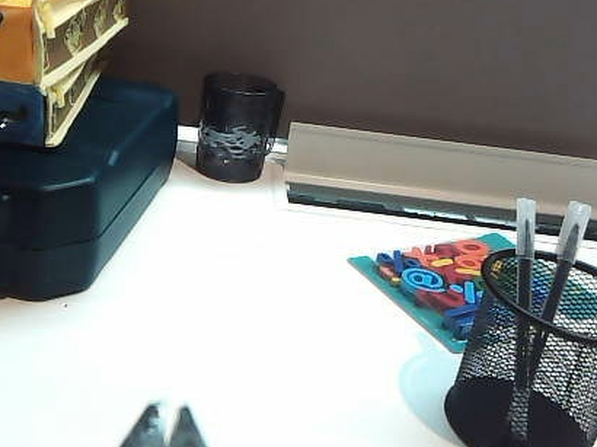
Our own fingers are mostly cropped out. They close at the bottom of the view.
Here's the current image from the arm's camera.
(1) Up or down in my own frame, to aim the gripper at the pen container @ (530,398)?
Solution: down
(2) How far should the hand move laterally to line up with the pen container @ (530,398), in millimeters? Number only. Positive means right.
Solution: 166
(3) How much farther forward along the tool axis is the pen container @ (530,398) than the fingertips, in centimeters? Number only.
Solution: 18
